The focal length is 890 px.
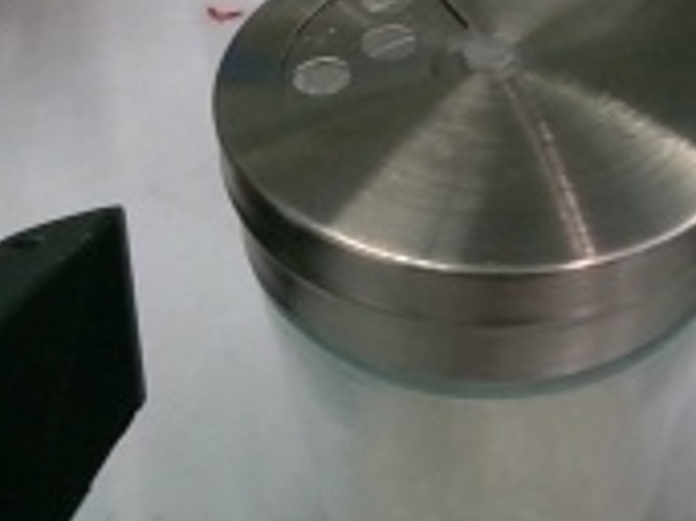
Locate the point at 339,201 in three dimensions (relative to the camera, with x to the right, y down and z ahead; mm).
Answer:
(0, -4, 67)

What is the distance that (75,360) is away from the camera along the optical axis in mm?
87

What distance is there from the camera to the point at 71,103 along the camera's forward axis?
24.5 cm

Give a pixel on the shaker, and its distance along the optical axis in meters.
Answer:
(498, 299), 0.063 meters

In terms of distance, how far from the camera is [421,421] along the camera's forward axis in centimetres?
7.7

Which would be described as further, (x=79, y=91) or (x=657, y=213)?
(x=79, y=91)

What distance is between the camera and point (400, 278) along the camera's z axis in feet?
0.21

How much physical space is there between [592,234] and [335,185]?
2.0cm

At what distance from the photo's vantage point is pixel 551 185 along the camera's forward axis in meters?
0.07

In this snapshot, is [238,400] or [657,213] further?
[238,400]

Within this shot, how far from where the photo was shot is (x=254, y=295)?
7.68 inches

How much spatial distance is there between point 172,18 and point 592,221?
0.750 feet

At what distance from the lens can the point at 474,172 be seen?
67mm

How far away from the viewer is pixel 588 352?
2.70 inches

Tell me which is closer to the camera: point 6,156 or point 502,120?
point 502,120

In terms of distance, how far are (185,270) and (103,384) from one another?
0.11m

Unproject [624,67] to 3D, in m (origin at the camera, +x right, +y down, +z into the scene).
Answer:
(0.024, -0.017, 0.074)
